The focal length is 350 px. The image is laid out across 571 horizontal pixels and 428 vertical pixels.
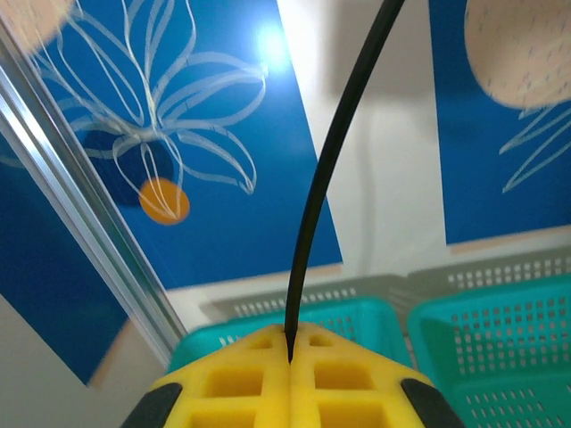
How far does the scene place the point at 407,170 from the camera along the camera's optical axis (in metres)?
0.371

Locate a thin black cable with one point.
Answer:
[330, 160]

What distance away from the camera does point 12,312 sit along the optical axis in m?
0.319

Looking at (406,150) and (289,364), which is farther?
(406,150)

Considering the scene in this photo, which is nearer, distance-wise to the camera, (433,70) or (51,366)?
(433,70)

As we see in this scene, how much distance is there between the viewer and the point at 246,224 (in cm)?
42.4

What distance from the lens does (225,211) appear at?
1.370ft

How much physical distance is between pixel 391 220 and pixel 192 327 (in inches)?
13.16

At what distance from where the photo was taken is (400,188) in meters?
0.382

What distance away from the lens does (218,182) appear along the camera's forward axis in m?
0.398

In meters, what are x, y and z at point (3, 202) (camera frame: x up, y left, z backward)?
(0.010, 0.269, -0.330)

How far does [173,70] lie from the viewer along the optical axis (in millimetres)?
339

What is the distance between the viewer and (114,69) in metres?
0.343

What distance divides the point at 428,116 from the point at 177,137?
25.8 cm

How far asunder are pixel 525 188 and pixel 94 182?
47.6cm

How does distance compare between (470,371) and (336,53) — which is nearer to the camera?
(336,53)

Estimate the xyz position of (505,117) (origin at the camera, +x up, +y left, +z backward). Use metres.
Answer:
(0.093, -0.211, -0.334)

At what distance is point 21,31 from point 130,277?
287mm
